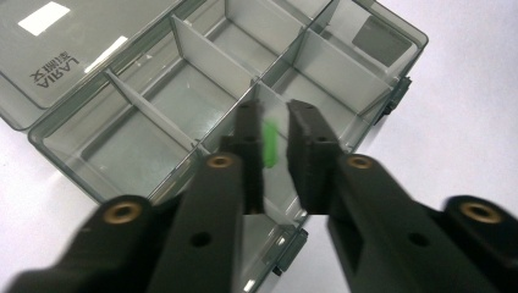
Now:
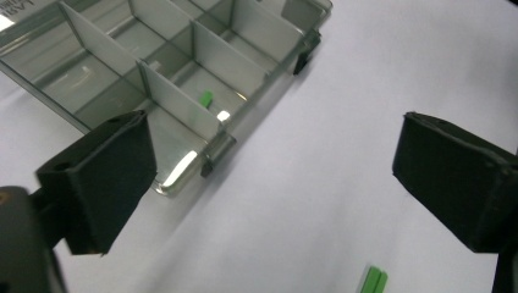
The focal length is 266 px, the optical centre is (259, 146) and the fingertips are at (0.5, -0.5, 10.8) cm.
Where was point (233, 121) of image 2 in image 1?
[307, 217]
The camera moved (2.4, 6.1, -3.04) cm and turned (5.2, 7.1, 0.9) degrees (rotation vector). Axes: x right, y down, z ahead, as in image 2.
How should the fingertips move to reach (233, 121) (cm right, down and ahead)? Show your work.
Same point in image 1: (307, 217)
Lens distortion: small
Without the rotation = (307, 217) rotated by (-5.2, -7.1, -0.9) degrees = (276, 242)
Shift in y = 242 - 121 = 121 px
Pixels from centre = 242 - 146 = 96 px
Depth = (focal length × move down - pixels from centre × move ahead) / shift = (266 × 6.1 - 96 × (-3.04)) / 121 = (1622.6 - (-291.84)) / 121 = 1914.44 / 121 = 15.8 cm
Right of the camera = (x - centre x) × depth / focal length = (233 - 259) × 15.8 / 266 = -1.5 cm
Down from the camera = (y - centre y) × depth / focal length = (121 - 146) × 15.8 / 266 = -1.5 cm
From the fingertips = (right, down, depth) - fingertips = (-1.5, -1.5, 15.8) - (0.5, -0.5, 10.8) = (-2.0, -1.0, 5.0) cm
Between the fingers? no
